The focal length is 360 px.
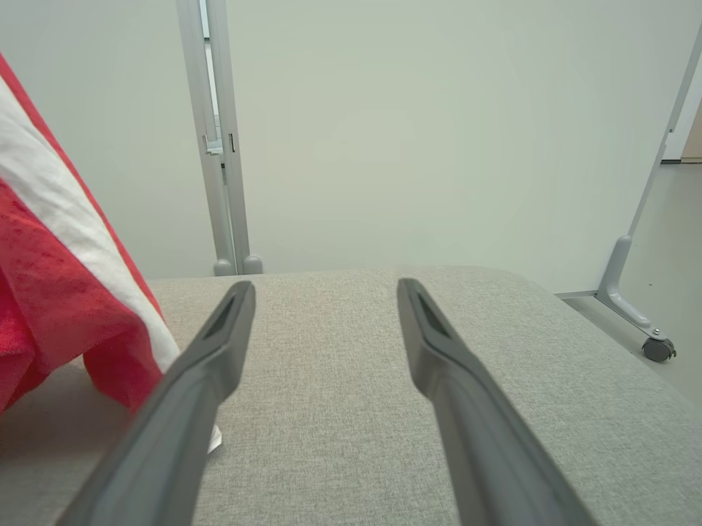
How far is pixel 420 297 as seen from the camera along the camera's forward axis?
104 mm

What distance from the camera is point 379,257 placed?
759 mm

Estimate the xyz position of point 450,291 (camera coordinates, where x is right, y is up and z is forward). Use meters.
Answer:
(0.111, -0.032, 0.420)

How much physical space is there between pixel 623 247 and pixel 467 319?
2.364 ft

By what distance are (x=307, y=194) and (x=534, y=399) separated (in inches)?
20.13

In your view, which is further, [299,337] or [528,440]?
[299,337]

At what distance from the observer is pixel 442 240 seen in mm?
772

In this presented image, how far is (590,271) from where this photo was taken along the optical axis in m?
0.878

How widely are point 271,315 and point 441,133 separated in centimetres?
50.9

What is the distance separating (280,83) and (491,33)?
1.227 ft

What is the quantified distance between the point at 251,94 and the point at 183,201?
22.5 cm

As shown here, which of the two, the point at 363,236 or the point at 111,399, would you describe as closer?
the point at 111,399

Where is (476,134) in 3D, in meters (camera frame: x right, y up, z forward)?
(0.233, 0.241, 0.701)

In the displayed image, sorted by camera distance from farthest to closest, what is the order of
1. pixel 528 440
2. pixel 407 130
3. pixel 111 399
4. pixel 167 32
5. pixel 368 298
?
pixel 407 130, pixel 167 32, pixel 368 298, pixel 111 399, pixel 528 440

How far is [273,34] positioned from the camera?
22.69 inches

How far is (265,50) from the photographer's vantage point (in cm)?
58.2

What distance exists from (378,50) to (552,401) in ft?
1.909

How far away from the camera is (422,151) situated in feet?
2.272

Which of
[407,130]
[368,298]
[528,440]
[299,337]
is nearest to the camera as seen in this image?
[528,440]

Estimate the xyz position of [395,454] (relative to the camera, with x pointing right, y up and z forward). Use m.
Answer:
(0.027, -0.119, 0.227)

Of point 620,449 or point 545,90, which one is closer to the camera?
point 620,449

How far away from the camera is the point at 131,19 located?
0.521m

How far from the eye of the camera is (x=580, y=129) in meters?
0.732
